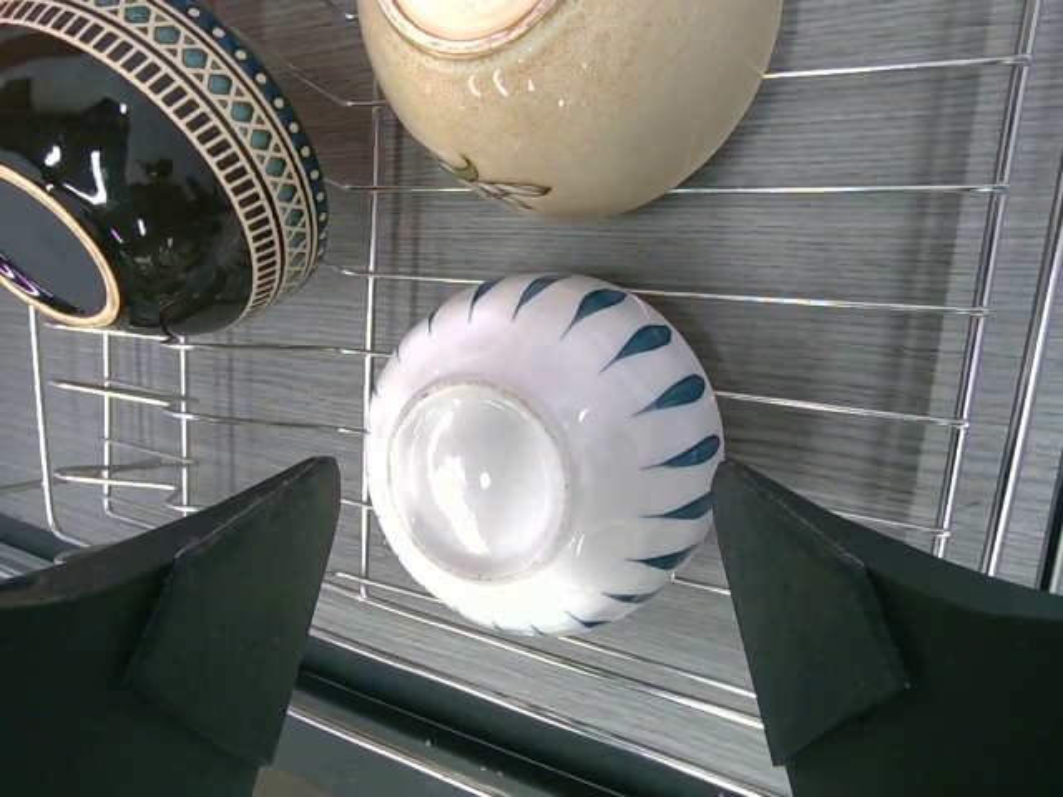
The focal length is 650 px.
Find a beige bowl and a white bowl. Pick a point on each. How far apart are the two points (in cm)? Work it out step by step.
Beige bowl: pixel (573, 108), depth: about 15.2 cm
White bowl: pixel (543, 444), depth: about 16.0 cm
Difference across the image: about 8.0 cm
Depth difference = 16.0 - 15.2 = 0.8 cm
Distance = sqrt(difference across the image^2 + depth difference^2) = sqrt(8.0^2 + 0.8^2) = 8.0 cm
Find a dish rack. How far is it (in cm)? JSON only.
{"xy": [145, 482], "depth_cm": 35.0}
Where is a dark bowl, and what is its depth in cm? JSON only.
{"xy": [163, 206], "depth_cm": 17.2}
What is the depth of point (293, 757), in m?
0.328
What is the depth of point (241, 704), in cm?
10.1
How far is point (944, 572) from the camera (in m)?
0.084
